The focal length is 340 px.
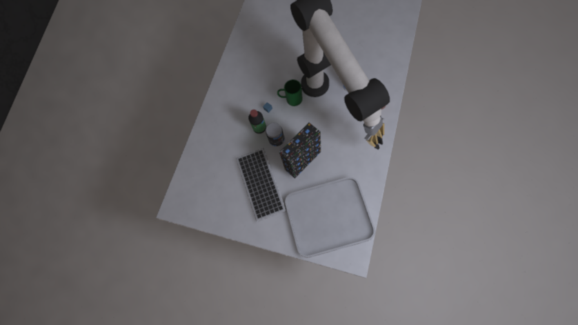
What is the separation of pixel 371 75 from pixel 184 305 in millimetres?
1610

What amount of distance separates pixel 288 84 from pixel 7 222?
210.4 centimetres

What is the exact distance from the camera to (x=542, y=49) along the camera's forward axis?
2298 mm

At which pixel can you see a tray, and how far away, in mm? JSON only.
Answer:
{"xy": [329, 217], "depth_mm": 1388}

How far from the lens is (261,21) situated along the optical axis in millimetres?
1773

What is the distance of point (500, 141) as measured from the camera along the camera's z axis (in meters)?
2.11

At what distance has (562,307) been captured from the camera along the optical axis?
1774mm

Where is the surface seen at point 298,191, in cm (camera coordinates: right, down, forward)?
(4.1, 11.9, 141.9)

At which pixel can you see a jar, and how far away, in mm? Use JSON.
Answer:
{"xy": [275, 134], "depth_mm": 1430}

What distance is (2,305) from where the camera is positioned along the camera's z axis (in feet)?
6.75

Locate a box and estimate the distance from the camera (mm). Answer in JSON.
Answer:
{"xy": [301, 150], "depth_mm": 1277}

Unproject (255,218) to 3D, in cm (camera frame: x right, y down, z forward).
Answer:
(-14.0, 23.1, 142.0)

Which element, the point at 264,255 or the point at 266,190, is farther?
the point at 264,255

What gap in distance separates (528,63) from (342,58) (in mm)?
1859

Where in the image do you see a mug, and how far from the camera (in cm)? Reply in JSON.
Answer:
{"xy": [292, 88], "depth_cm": 157.5}

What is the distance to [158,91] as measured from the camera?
8.140 ft

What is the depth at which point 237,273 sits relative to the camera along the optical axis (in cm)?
198.9

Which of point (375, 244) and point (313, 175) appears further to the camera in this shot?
point (375, 244)

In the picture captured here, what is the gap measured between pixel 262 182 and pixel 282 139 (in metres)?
0.21

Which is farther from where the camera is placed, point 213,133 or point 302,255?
point 213,133

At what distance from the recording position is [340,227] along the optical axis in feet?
4.49
